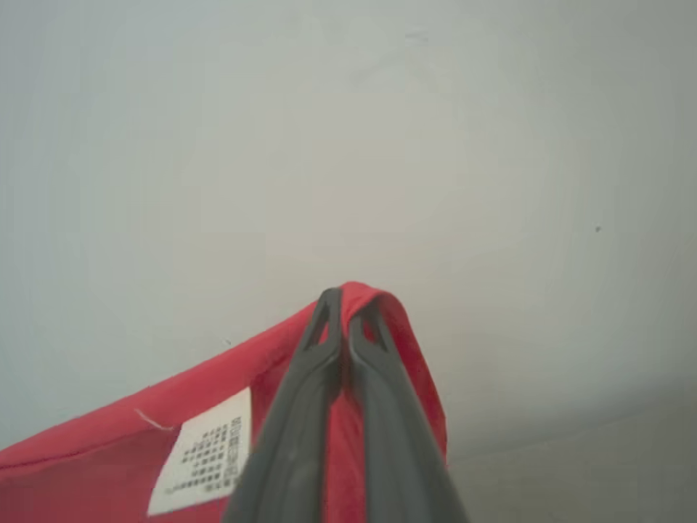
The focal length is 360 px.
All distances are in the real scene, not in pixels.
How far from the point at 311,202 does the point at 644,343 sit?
515 mm

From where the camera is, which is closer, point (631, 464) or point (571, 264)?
point (631, 464)

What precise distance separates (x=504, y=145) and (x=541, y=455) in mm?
387

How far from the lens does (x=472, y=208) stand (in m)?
0.46

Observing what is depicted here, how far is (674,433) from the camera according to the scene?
367 millimetres

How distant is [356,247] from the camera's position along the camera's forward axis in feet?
1.64

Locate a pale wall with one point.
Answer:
[359, 146]

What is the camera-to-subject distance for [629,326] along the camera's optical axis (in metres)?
0.48

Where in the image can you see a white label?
(206, 454)

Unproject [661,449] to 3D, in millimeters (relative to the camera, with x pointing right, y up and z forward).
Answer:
(350, -210, 355)

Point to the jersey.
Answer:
[83, 465]

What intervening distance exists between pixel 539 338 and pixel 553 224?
0.17m

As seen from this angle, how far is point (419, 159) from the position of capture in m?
0.44

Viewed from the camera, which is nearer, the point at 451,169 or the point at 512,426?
the point at 451,169

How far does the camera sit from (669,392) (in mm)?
495

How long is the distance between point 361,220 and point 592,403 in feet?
1.52

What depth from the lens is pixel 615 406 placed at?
1.694ft

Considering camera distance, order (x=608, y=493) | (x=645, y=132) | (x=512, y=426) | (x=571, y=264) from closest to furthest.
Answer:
(x=608, y=493)
(x=645, y=132)
(x=571, y=264)
(x=512, y=426)

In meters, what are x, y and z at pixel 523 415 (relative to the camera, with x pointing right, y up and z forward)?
(0.286, -0.252, 0.548)

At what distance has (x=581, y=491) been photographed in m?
0.35
